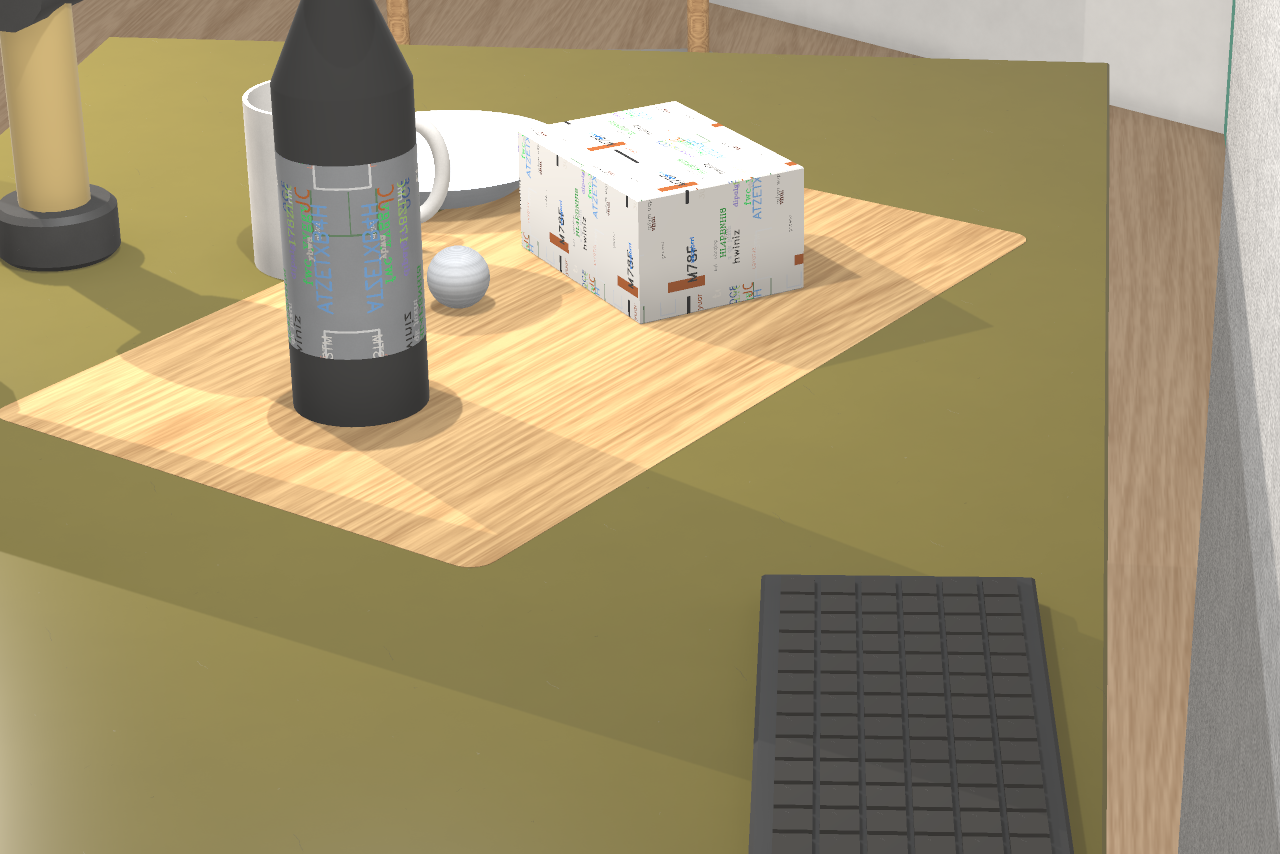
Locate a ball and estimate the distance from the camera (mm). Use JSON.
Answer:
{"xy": [458, 277], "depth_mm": 1714}

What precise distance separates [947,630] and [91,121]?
99.0 centimetres

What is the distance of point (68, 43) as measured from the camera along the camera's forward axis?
177.5cm

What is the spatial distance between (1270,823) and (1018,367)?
0.992ft

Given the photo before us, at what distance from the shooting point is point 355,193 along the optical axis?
1525 mm

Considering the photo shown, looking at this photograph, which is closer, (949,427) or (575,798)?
(575,798)

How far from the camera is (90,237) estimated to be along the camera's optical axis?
1.81m

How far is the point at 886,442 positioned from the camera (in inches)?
60.97

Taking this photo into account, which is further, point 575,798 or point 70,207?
point 70,207

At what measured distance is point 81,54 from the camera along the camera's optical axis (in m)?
5.32

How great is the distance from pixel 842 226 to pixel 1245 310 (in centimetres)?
27.0

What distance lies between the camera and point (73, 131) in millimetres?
1795

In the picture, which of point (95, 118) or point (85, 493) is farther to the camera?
point (95, 118)

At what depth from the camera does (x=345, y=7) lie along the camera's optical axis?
150.4 cm

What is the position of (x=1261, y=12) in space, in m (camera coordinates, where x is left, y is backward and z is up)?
(-0.398, -1.851, 0.266)

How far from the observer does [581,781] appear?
123.4cm

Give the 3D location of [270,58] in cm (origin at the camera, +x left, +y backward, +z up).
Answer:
(28.5, -222.4, 28.4)

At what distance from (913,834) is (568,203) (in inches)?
26.91
